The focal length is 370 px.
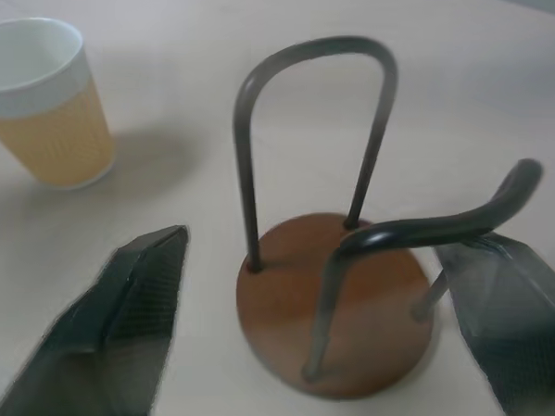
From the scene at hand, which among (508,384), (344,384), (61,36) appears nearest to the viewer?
(508,384)

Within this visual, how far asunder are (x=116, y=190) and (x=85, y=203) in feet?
0.071

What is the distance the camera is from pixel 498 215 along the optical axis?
0.272 feet

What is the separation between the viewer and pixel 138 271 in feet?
0.227

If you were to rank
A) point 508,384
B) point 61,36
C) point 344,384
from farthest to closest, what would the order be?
1. point 61,36
2. point 344,384
3. point 508,384

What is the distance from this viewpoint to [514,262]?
70 millimetres

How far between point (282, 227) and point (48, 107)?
0.148 m

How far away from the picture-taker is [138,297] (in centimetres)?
6.8

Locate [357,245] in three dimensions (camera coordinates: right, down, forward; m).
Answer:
(0.019, 0.009, 0.087)

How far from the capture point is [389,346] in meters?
0.174

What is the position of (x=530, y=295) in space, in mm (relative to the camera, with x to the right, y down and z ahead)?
(46, 16, 66)

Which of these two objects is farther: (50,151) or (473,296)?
(50,151)

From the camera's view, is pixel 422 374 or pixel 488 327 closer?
pixel 488 327

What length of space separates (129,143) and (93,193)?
0.169 ft

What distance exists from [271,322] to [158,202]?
121 millimetres

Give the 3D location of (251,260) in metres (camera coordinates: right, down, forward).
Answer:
(-0.013, 0.027, 0.191)

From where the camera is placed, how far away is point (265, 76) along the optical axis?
4.34 inches

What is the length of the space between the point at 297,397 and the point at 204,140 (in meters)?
0.195

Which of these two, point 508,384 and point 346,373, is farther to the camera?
point 346,373

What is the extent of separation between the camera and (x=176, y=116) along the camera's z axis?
0.994 ft

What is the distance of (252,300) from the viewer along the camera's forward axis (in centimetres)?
18.9

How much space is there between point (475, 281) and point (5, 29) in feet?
0.924

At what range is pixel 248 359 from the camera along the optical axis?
0.182 m
